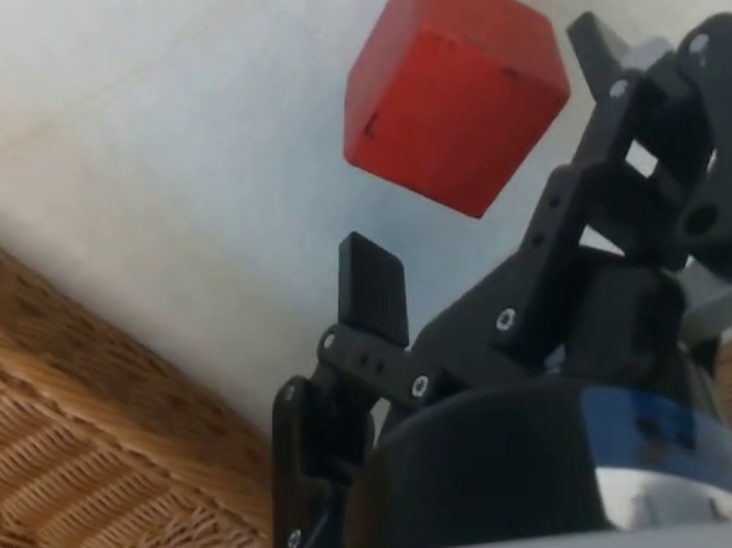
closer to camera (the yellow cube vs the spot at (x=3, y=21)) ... Not in frame
the cube depth (from camera) ... 22.5 cm
